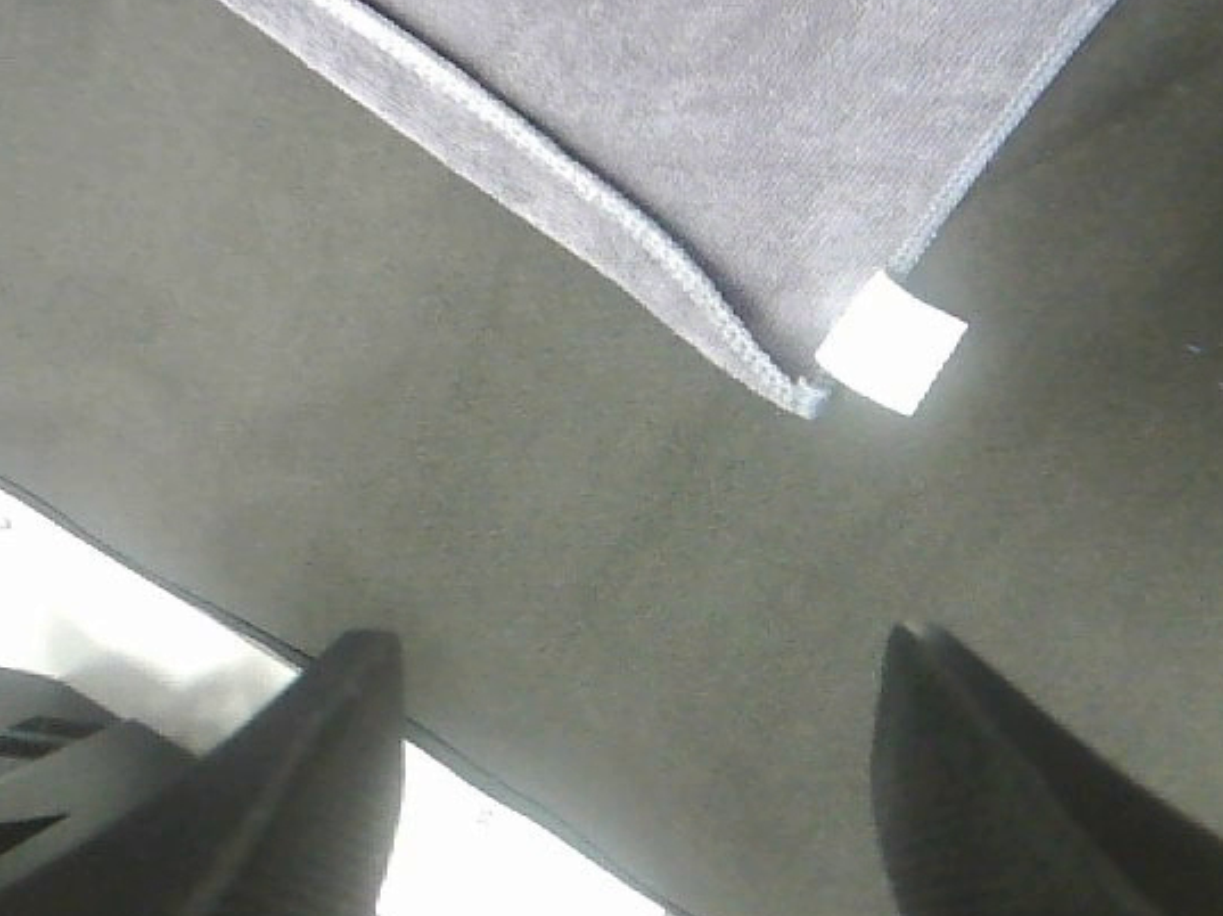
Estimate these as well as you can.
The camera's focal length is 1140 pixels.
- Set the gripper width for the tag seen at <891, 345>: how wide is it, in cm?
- I'd estimate 2.6 cm.
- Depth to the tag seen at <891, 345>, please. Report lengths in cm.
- Its depth is about 26.7 cm.
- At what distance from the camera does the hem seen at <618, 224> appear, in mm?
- I'd estimate 273 mm.
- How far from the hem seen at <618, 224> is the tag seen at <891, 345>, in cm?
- 7.1 cm or so.
